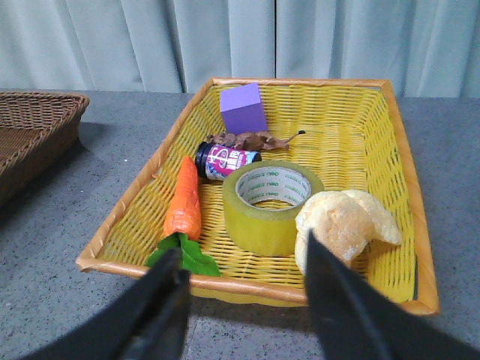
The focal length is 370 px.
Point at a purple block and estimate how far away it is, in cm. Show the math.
Pixel: (242, 110)
Edge pixels: (222, 114), (262, 106)
Size in the image = sqrt((262 - 222)**2 + (114 - 106)**2) = 41 px
True size ~ 5.9 cm
Depth = focal length * true size / size in the image = 370 * 5.9 / 41 = 53.2 cm
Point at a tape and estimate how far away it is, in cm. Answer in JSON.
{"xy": [264, 232], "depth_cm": 36.5}
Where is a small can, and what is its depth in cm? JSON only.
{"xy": [217, 160], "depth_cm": 47.4}
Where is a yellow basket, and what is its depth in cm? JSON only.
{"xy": [354, 145], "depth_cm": 54.2}
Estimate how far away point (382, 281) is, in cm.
32.2
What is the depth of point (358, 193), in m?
0.34
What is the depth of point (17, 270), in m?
0.40
